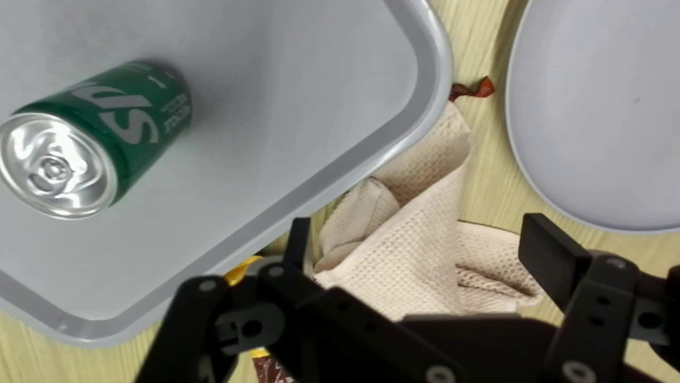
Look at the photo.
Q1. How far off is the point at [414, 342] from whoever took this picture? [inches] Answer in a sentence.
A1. It's about 3.0 inches away.

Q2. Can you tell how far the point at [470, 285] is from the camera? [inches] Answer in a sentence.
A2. It's roughly 12.9 inches from the lens.

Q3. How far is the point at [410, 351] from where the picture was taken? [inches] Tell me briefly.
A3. Somewhere near 2.9 inches.

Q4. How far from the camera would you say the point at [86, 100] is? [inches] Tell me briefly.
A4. Around 7.1 inches.

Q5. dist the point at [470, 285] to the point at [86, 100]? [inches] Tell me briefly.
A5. approx 11.7 inches

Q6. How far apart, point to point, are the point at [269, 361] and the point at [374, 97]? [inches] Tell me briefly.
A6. Approximately 9.8 inches.

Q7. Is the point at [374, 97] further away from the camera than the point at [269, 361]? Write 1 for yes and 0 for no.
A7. 0

